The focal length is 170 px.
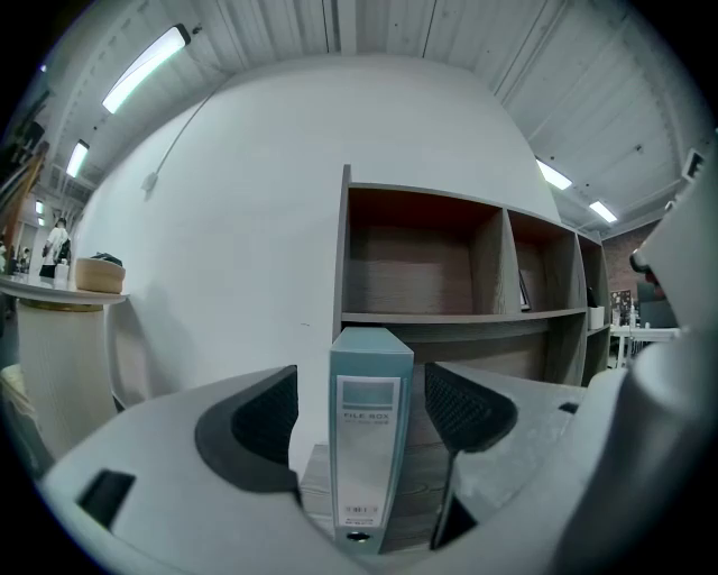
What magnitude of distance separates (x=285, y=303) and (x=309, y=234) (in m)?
0.177

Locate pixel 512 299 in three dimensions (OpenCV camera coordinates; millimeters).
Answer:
(270, 25, 244)

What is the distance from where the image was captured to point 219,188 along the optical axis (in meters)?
0.417

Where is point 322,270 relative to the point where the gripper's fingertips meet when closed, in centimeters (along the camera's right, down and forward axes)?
(-9.8, -8.9, 27.5)

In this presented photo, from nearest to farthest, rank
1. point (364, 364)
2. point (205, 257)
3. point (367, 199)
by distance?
point (364, 364), point (367, 199), point (205, 257)

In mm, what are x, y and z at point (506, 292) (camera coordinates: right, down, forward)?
(270, 13, 258)

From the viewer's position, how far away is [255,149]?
0.438 meters

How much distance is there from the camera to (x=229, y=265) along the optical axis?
0.385 m

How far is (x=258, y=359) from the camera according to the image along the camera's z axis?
13.99 inches

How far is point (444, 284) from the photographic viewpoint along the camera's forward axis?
0.371 metres

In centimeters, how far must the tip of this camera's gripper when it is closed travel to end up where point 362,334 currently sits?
3.0

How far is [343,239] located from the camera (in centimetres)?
24.3

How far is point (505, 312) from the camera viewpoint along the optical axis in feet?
0.849

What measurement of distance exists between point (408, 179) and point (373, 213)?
0.202 meters

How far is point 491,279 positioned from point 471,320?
0.138m

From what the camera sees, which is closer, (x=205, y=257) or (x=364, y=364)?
(x=364, y=364)

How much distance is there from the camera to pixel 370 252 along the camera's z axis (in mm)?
378

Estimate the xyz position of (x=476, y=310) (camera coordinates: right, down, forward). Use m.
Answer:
(0.269, 0.059, 0.350)

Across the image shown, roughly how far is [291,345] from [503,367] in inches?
21.10

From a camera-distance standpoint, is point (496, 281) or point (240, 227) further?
point (240, 227)

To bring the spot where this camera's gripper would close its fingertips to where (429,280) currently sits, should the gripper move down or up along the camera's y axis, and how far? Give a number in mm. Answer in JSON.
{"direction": "up", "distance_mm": 66}

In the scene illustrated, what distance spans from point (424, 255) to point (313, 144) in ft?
1.602

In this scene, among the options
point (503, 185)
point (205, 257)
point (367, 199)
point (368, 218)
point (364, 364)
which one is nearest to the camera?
point (364, 364)

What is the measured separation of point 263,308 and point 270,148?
1.718 feet

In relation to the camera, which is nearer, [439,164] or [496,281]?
[496,281]

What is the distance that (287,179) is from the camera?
0.418 meters

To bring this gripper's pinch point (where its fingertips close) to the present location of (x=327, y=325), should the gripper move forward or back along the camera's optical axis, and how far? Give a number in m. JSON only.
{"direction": "forward", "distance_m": 0.258}
